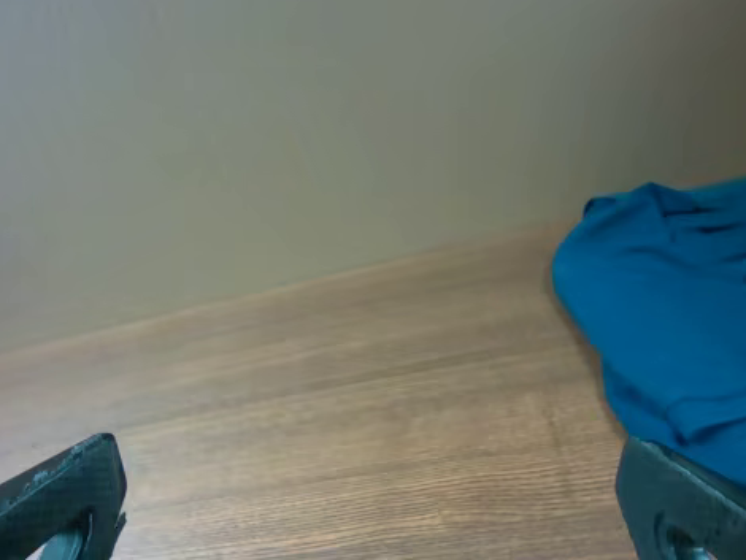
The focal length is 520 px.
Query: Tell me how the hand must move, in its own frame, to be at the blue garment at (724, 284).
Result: You'd move 25.0 centimeters right, 9.3 centimeters down and 26.9 centimeters forward.
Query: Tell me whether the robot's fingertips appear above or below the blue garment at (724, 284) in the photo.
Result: In the photo, the robot's fingertips are below the blue garment at (724, 284).
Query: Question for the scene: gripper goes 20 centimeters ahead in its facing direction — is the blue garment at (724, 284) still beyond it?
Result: Yes
